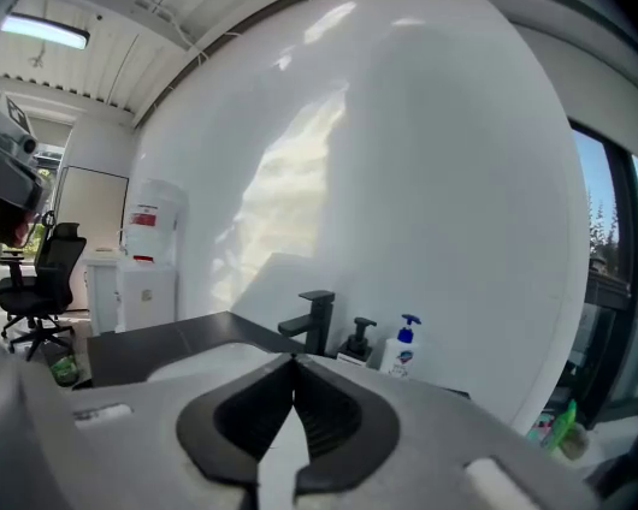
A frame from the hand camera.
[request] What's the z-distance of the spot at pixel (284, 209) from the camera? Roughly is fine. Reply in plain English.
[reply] Looking through the camera, the spot at pixel (284, 209) is about 22 inches away.
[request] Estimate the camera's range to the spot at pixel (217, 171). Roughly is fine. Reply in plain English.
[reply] In this image, the depth of the spot at pixel (217, 171) is roughly 28 inches.
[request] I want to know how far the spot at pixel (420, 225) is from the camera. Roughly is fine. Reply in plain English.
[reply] The spot at pixel (420, 225) lies at roughly 16 inches from the camera.
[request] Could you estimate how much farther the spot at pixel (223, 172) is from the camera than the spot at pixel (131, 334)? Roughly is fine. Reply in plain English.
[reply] Taking the spot at pixel (131, 334) as the reference, the spot at pixel (223, 172) is farther away by 16 inches.
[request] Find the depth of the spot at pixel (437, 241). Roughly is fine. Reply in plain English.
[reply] The depth of the spot at pixel (437, 241) is 15 inches.
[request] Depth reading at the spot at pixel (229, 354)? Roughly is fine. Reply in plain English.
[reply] From where the picture was taken, the spot at pixel (229, 354) is about 16 inches away.
